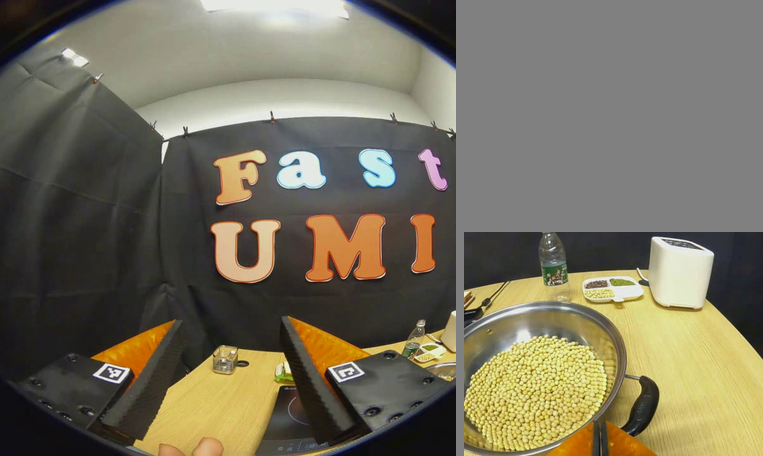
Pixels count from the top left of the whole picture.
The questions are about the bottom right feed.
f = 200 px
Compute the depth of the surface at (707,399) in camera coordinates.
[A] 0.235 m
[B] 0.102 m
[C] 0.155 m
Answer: A
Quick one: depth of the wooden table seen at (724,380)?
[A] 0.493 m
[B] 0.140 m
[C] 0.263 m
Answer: C
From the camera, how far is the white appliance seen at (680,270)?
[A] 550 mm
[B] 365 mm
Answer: B
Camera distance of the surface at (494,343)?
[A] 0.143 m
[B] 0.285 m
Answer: B
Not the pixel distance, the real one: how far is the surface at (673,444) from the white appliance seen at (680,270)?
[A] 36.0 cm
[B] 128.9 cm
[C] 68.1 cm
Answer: A
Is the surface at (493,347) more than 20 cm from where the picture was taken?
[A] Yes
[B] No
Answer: A
